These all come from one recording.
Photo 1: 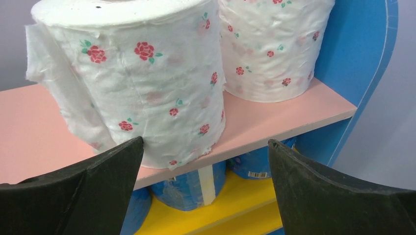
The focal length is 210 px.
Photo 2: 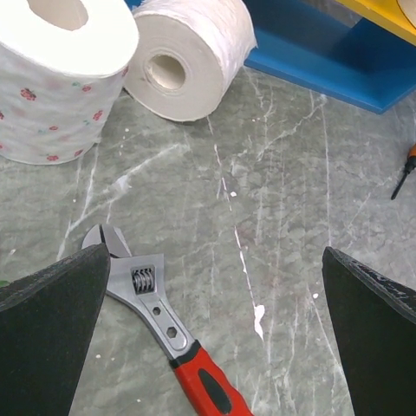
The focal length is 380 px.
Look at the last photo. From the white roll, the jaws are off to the right as seen in the photo.
